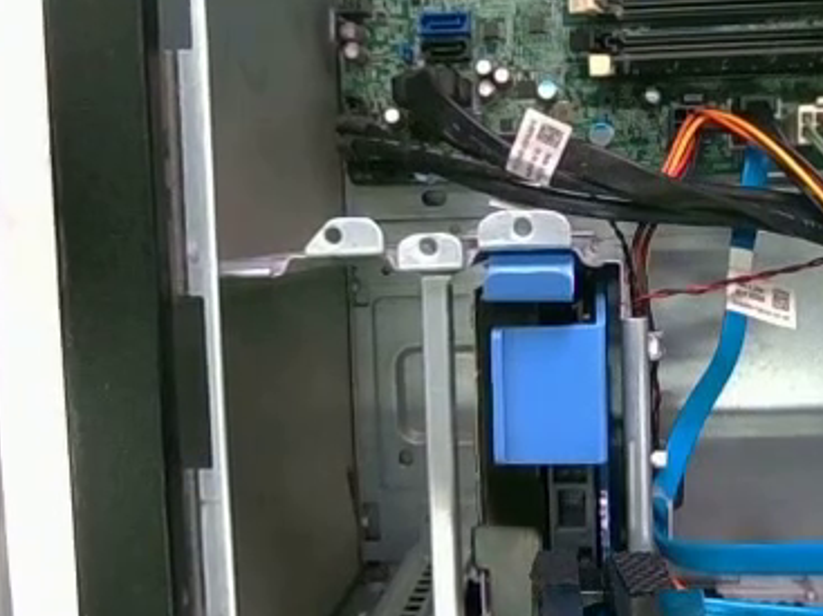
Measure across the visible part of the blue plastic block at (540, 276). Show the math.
Actual size ≈ 1.6 cm
Edges: (485, 276), (572, 276)
Apparent size = 572 − 485 = 87 px
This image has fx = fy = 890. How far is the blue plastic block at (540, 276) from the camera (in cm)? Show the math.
Distance from the camera = focal length × actual size / apparent size = 890 × 1.6 / 87 = 16.4 cm
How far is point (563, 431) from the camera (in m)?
0.168
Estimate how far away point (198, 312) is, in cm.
16.2
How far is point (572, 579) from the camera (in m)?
0.151
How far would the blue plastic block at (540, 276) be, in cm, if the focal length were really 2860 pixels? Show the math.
Distance from the camera = focal length × actual size / apparent size = 2860 × 1.6 / 87 = 52.6 cm
